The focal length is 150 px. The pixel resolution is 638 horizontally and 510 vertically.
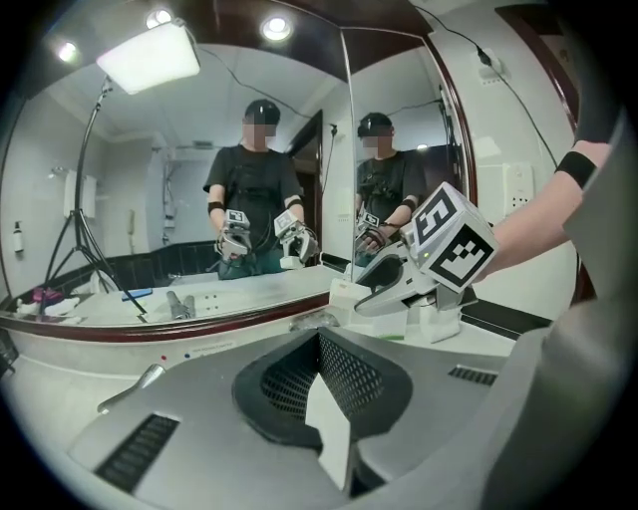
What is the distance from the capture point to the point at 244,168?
0.711 meters

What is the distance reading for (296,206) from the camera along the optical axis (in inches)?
31.34

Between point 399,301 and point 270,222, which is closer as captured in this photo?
point 399,301

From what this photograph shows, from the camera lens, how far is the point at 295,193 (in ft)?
2.739

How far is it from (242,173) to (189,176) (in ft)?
5.821

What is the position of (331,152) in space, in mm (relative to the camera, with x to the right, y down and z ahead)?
(104, -617, 817)

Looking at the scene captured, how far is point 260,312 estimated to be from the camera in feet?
0.939

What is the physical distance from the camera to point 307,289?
696 mm

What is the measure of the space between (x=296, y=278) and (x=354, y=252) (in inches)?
19.85

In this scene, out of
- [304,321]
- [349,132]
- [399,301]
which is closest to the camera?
[399,301]

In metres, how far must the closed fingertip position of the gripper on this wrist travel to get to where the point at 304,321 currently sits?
0.235

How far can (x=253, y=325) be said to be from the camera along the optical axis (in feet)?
0.907

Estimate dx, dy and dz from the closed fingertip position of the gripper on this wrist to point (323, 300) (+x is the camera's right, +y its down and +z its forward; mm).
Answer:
(14, 64, 250)

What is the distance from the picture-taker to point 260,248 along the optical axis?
84.2cm

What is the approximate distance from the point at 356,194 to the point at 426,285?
30.6cm

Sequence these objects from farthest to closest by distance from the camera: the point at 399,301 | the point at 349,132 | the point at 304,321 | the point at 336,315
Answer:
1. the point at 349,132
2. the point at 336,315
3. the point at 304,321
4. the point at 399,301

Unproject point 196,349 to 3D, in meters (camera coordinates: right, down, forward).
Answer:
(-0.235, 0.192, 0.222)

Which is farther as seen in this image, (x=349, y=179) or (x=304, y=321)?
(x=349, y=179)

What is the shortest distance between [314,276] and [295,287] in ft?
0.572

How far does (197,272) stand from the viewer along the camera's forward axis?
1.997m

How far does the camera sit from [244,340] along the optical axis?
10.72 inches

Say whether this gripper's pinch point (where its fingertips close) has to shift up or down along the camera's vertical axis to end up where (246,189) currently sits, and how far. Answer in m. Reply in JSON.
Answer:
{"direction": "up", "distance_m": 0.399}

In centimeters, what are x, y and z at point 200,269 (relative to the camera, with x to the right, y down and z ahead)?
(-177.8, 25.7, 201.6)

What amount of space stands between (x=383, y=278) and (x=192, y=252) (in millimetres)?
2566

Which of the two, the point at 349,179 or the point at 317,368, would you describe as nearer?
the point at 317,368

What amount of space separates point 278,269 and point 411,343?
786mm

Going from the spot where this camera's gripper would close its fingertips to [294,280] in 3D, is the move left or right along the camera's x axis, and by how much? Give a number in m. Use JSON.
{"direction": "left", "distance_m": 0.117}
